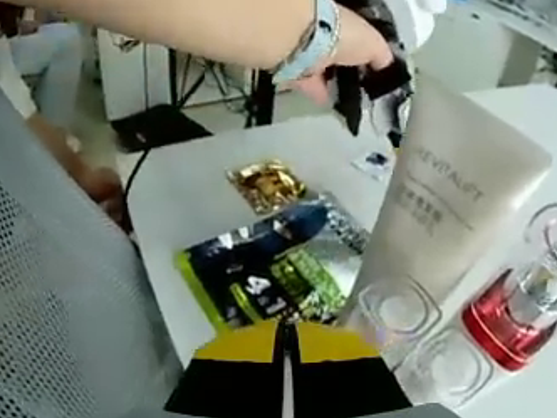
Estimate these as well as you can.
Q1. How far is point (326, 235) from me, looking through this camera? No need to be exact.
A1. Around 0.30 m

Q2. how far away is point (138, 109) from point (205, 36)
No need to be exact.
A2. Around 1.75 m

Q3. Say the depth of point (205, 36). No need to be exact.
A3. Around 0.16 m

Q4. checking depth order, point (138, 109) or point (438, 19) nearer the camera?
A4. Point (138, 109)

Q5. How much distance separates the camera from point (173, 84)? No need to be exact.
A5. Around 1.51 m

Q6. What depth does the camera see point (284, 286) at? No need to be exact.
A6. Around 0.26 m

